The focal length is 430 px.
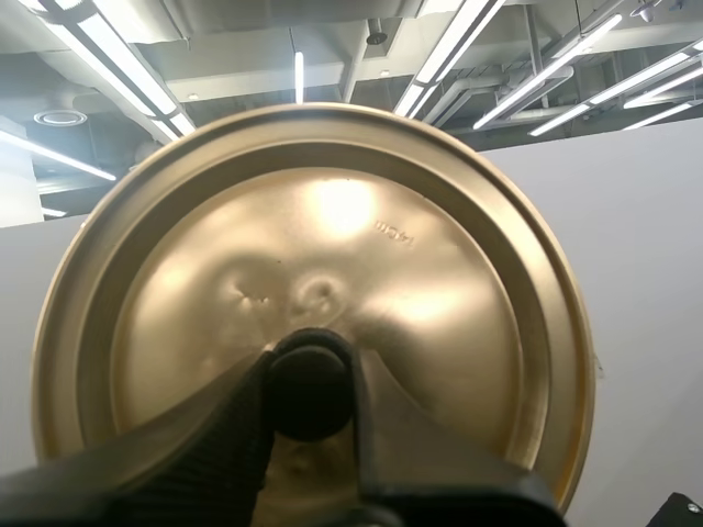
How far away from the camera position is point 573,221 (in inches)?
20.07

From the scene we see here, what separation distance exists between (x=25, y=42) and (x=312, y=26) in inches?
62.32

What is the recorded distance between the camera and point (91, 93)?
9.188 ft

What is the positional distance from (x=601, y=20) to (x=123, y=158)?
148.73 inches

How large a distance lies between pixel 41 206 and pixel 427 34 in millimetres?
3262

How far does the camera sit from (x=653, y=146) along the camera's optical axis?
52.3 centimetres

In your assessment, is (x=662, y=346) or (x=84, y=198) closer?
(x=662, y=346)

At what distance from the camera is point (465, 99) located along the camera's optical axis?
3.91m

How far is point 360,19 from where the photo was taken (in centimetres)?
238.5

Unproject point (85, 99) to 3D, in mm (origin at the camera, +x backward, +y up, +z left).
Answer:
(-2823, 1091, 1833)

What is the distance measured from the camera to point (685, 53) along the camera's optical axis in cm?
361.1

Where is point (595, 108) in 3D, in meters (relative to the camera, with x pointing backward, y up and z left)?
(-4.472, 1.633, -2.498)

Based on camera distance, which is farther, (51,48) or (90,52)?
(51,48)

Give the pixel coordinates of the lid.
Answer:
[439,275]

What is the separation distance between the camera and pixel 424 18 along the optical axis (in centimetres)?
278.5

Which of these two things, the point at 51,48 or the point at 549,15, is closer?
the point at 51,48

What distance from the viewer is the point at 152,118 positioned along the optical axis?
2.67 metres

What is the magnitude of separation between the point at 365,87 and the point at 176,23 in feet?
6.22
